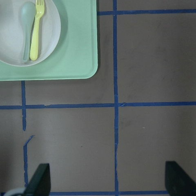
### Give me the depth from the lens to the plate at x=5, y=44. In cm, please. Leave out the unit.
48.4

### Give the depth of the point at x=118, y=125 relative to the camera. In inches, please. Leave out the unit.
19.9

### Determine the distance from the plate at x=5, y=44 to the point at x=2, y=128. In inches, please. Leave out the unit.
8.6

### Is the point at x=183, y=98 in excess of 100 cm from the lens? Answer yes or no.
no

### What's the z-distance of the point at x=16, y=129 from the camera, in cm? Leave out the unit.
49.8

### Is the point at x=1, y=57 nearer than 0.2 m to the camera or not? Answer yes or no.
no

